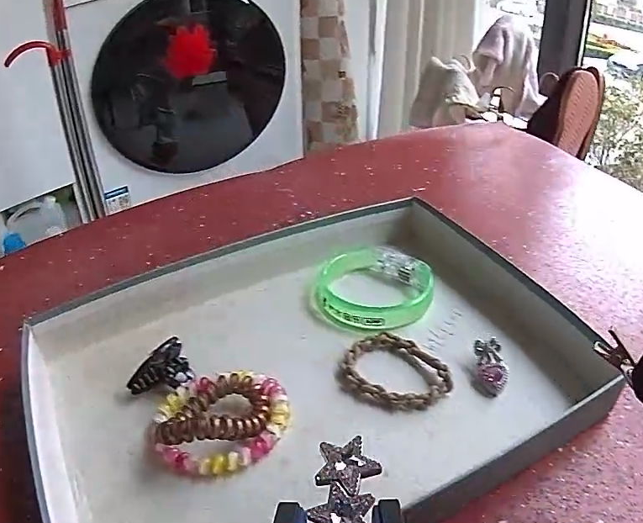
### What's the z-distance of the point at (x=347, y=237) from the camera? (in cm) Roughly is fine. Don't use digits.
Thirty-eight centimetres

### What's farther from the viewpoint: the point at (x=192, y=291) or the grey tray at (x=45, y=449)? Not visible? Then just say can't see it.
The point at (x=192, y=291)

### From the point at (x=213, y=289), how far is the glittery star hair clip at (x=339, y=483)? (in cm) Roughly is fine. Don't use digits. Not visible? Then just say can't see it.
Twenty-three centimetres

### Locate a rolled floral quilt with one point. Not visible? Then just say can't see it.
can't see it

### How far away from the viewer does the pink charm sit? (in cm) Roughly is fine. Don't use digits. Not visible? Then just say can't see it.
Twenty-seven centimetres

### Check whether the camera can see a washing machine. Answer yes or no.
Yes

